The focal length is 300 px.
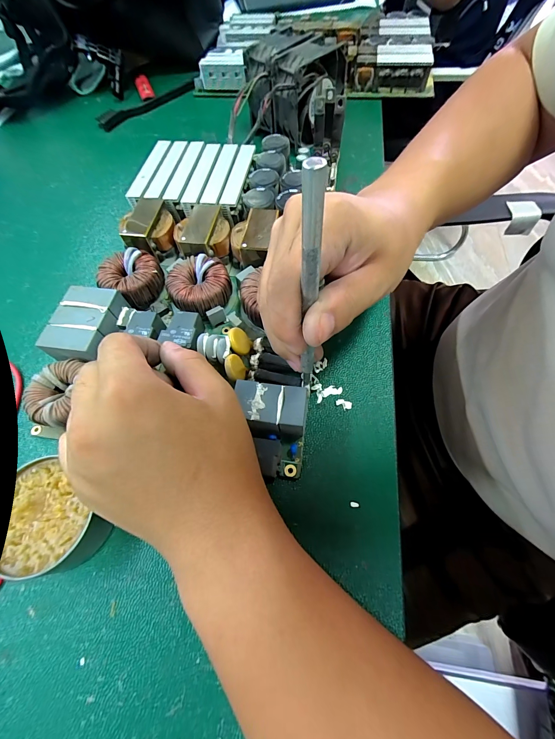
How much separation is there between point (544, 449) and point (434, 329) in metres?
0.216

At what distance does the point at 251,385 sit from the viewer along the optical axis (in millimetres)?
199

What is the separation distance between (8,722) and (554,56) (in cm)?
53.1

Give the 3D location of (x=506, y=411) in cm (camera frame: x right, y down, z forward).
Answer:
(19.5, 3.6, 25.4)

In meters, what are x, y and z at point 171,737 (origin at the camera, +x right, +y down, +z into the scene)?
(-0.052, 0.180, 0.146)

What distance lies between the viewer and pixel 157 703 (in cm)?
15.2

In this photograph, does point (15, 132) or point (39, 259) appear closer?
point (39, 259)

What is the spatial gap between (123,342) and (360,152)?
371mm

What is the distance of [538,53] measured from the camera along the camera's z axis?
0.734ft

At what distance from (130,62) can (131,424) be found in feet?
2.177

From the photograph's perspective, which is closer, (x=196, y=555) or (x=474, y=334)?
(x=196, y=555)

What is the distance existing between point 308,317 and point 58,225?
0.344 m

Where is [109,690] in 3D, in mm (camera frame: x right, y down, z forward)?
(-88, 168, 156)

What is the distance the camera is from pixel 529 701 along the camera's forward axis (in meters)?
0.539

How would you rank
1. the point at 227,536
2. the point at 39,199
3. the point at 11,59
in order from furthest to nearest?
the point at 11,59
the point at 39,199
the point at 227,536

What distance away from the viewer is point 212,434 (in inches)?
5.60

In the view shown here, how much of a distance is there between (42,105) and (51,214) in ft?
0.933

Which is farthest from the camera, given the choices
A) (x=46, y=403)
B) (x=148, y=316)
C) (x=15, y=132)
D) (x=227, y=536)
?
(x=15, y=132)

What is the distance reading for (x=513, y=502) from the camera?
26.4cm

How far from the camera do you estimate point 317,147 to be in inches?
13.21

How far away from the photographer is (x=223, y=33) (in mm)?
460

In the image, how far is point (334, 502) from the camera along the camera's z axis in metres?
0.190

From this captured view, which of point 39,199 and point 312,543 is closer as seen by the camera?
point 312,543
